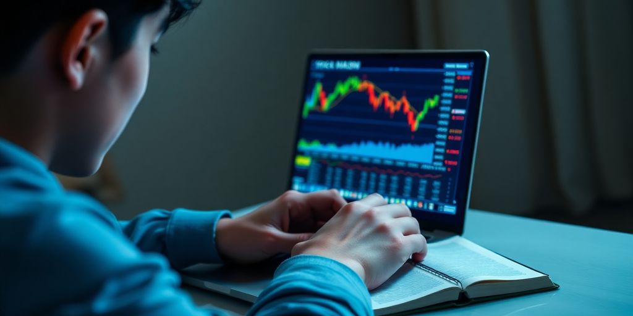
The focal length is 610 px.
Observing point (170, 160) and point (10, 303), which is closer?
point (10, 303)

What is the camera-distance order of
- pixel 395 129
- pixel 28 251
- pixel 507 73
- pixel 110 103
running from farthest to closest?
pixel 507 73 → pixel 395 129 → pixel 110 103 → pixel 28 251

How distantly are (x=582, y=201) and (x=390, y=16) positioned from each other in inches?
41.9

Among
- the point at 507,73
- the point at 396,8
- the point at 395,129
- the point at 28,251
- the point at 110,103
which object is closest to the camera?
the point at 28,251

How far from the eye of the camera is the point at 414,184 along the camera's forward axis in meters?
1.00

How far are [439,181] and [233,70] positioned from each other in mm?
1461

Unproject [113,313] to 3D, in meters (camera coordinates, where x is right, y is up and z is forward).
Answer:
(-0.14, -0.11, 0.42)

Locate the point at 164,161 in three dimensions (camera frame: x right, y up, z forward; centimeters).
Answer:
(-55, -1, 220)

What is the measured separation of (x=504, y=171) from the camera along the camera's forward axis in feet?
7.43

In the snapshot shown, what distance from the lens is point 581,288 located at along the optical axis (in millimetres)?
753

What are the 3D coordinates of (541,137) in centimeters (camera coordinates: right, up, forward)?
(81, 7, 221)

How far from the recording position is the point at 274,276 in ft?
2.26

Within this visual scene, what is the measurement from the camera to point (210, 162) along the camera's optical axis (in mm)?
2305

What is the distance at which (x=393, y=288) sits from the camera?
74 centimetres

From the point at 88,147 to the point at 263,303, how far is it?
228 millimetres

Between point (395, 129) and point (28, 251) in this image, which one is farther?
point (395, 129)

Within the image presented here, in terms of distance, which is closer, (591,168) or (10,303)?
(10,303)

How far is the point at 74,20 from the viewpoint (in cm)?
50

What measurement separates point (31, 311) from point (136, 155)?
5.83 ft

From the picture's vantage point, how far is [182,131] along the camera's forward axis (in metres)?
2.22

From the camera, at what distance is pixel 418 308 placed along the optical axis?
712 millimetres

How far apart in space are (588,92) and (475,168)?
19.1 inches

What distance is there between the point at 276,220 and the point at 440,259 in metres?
0.25
